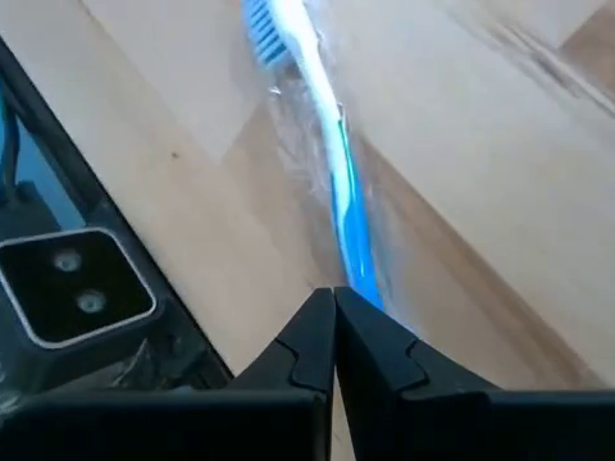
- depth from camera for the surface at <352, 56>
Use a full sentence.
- The surface at <352, 56> lies at roughly 0.117 metres from the camera.
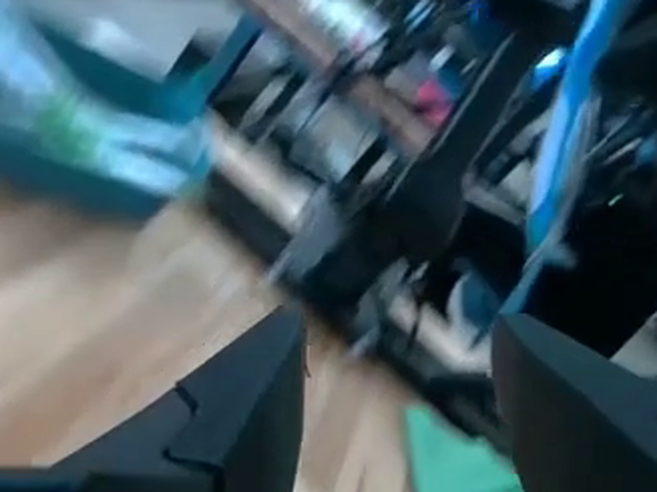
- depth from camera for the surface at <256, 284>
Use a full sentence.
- The surface at <256, 284> lies at roughly 0.608 metres from the camera.
